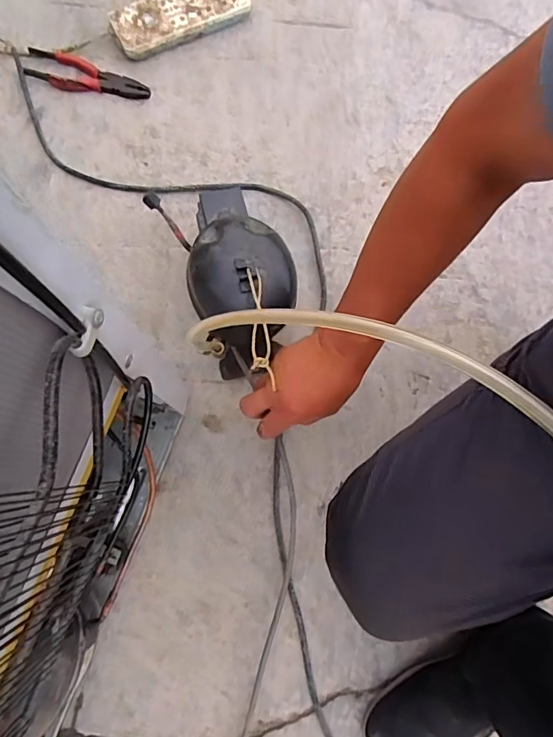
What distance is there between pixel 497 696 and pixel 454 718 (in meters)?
0.069

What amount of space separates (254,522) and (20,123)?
691 millimetres

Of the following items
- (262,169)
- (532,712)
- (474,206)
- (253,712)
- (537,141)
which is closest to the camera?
(537,141)

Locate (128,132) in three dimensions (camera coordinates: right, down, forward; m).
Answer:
(-0.230, -0.366, 0.747)

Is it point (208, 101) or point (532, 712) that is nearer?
point (532, 712)

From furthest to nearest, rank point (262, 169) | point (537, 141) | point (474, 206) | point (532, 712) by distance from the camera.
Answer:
point (262, 169)
point (532, 712)
point (474, 206)
point (537, 141)

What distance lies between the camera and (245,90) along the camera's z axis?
77.3 centimetres

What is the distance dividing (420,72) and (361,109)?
5.39 inches

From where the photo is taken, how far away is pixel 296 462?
65.0cm

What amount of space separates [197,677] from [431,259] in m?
0.555

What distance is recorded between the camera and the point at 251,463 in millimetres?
652

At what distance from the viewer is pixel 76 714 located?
58.5 cm

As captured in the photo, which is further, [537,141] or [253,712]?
[253,712]

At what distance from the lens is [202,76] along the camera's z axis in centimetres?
77.9

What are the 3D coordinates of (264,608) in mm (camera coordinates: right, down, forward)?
(-14, 299, 613)

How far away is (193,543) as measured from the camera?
62.5 centimetres

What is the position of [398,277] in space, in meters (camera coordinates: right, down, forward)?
(0.104, -0.078, 0.414)

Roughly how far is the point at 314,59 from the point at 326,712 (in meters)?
0.949

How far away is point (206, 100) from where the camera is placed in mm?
774

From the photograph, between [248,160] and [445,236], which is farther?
[248,160]

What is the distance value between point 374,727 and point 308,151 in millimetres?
783

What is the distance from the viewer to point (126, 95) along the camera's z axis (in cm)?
75.5

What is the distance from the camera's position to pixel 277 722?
0.595 meters
